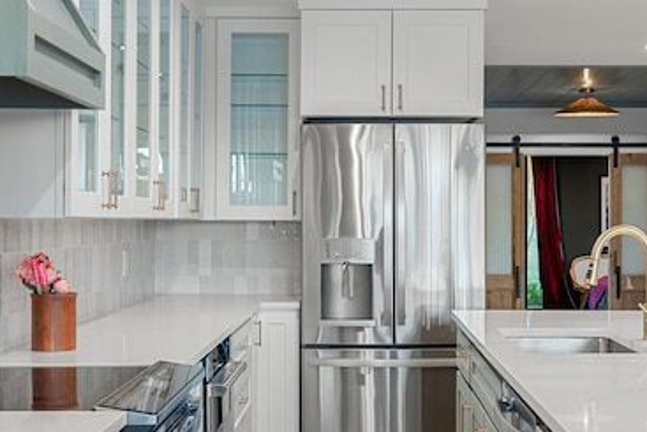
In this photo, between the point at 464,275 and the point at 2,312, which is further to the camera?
the point at 464,275

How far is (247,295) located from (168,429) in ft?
9.82

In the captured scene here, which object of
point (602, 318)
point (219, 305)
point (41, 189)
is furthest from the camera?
point (219, 305)

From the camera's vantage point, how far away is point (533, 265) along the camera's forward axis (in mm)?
9829

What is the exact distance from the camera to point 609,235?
3.38 meters

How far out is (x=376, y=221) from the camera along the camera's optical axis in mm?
4902

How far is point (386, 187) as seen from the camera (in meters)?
4.89

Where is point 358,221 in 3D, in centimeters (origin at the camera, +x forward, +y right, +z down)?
(490, 18, 3)

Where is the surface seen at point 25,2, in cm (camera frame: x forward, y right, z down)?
(223, -65, -47)

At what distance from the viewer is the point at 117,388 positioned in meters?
2.51

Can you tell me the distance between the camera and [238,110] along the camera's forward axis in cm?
523

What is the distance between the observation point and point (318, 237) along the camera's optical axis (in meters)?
4.93

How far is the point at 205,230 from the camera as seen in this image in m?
5.57

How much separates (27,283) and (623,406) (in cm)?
187

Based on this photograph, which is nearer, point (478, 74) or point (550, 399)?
point (550, 399)

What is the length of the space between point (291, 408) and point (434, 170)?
4.55 ft

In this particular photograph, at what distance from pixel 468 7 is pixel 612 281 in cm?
543

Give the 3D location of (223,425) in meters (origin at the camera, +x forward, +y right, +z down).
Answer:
(3.70, -0.37, 0.77)

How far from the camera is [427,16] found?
16.0 feet

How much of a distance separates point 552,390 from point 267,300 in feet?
10.2

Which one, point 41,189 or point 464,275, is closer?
point 41,189

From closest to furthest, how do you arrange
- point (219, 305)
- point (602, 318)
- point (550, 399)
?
point (550, 399)
point (602, 318)
point (219, 305)

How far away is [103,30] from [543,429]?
71.6 inches
